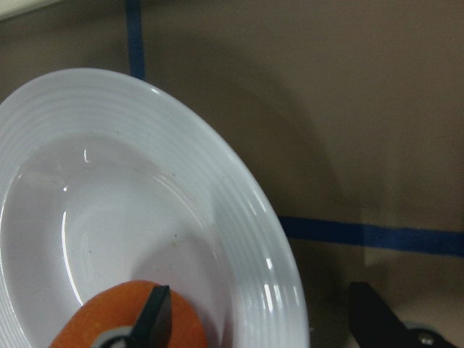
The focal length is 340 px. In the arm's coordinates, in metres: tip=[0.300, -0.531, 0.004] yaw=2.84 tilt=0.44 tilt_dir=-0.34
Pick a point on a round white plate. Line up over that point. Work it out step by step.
Round white plate: pixel (121, 188)
Spot straight below the gripper: (258, 295)
Error right in the image ≈ -0.074 m
Error up in the image ≈ 0.049 m
Image right, in the arm's axes = (cos(yaw), sin(yaw)) = (cos(2.84), sin(2.84)) = (-0.955, 0.297)
Image up, in the arm's axes = (-sin(yaw), cos(yaw)) = (-0.297, -0.955)
Move = error right × image right + error up × image up = -0.074 × (-0.955, 0.297) + 0.049 × (-0.297, -0.955) = (0.056, -0.069) m
Goal = tip + move = (0.300, -0.531) + (0.056, -0.069) = (0.356, -0.600) m
Distance to move = √(0.056² + (-0.069)²) = 0.089 m
Lined up before moving (within 0.02 m)? 0.089 ≥ 0.02, so no
